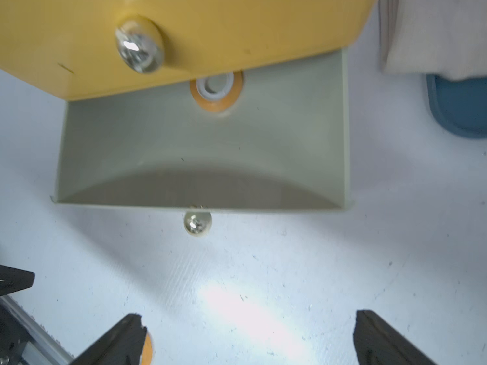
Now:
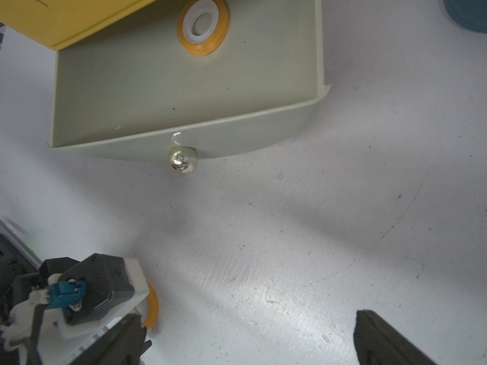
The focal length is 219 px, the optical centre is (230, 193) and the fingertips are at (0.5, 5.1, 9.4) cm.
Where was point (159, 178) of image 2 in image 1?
[159, 221]
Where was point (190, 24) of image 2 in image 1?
[203, 80]
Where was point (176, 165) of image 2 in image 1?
[191, 227]
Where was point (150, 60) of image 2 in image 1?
[160, 107]
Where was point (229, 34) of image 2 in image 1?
[242, 97]
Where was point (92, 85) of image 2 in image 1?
[101, 135]
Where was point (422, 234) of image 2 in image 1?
[408, 299]
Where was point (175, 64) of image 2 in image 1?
[185, 115]
